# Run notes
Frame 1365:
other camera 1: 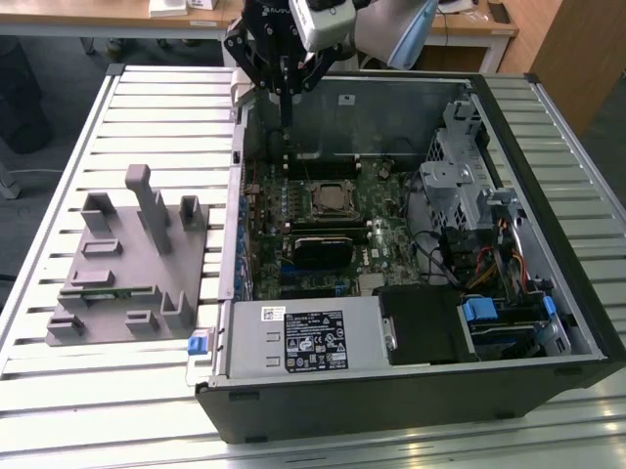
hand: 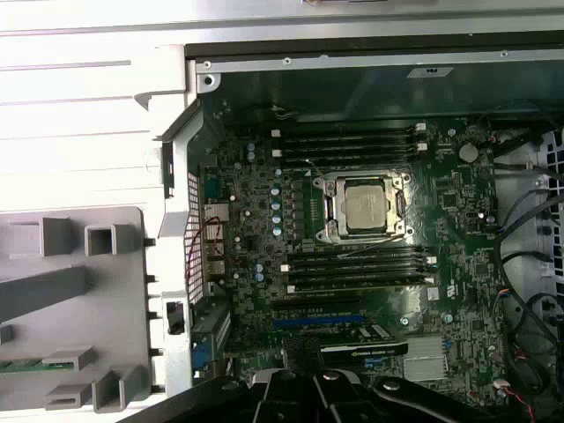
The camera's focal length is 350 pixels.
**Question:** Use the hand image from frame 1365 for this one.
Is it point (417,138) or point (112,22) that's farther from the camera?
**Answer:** point (417,138)

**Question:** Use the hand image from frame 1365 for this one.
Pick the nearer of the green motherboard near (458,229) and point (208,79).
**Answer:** point (208,79)

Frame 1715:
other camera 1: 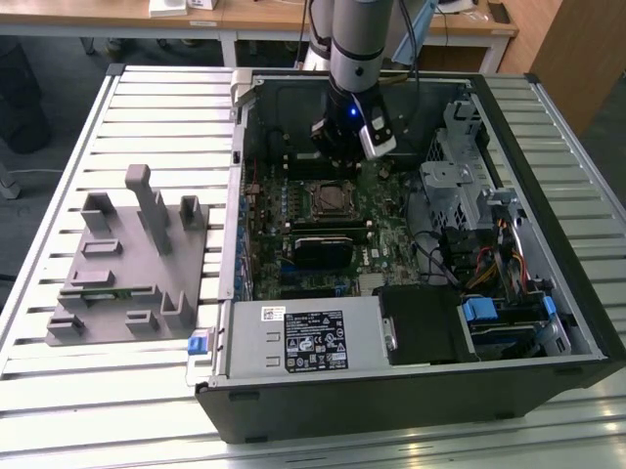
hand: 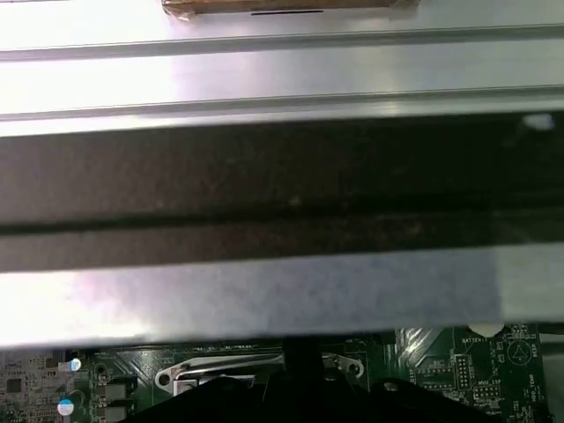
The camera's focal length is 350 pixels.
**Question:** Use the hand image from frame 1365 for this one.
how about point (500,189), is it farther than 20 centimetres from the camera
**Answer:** yep

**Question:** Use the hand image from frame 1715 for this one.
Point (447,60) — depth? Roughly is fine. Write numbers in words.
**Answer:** twenty-two centimetres

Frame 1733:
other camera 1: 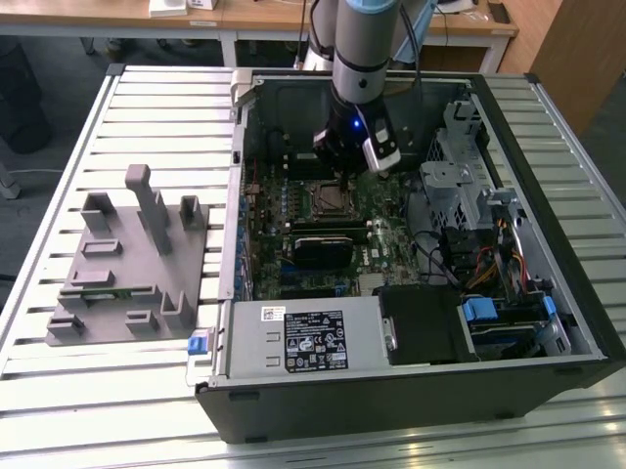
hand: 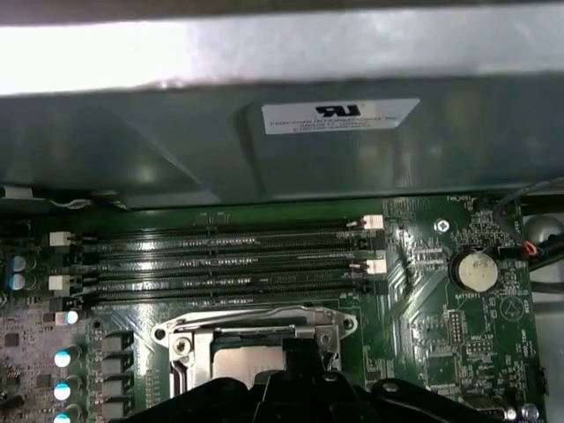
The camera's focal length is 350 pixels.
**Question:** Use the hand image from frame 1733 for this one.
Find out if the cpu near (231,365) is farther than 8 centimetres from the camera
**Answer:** yep

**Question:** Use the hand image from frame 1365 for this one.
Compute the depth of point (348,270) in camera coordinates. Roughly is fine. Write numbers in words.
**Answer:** thirty-six centimetres

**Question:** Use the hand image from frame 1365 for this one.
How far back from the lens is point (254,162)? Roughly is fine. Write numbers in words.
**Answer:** thirty-six centimetres

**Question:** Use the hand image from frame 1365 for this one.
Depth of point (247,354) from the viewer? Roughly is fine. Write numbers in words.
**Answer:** thirty-five centimetres

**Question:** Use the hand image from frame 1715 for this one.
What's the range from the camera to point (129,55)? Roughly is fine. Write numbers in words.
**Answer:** twenty-one centimetres

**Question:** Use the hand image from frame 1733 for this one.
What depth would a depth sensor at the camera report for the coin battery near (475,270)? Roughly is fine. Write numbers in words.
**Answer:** seventeen centimetres

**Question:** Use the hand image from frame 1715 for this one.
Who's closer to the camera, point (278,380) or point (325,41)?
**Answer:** point (278,380)

